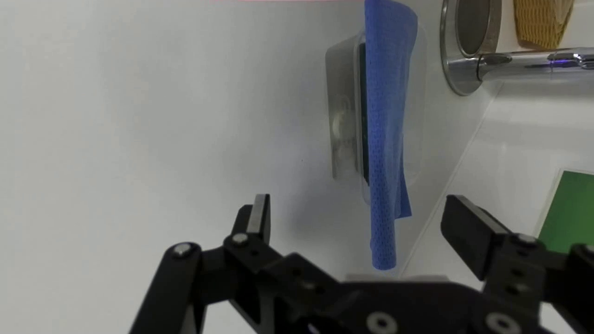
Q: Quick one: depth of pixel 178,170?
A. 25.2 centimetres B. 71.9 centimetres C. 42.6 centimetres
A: A
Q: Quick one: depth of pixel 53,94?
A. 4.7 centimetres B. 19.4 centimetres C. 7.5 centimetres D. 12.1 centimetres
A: B
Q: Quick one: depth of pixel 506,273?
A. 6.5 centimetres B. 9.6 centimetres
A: B
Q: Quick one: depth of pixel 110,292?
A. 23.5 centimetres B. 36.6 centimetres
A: A
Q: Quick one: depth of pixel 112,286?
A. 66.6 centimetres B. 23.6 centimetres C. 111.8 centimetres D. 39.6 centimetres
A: B
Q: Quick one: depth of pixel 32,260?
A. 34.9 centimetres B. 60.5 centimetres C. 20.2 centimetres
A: C
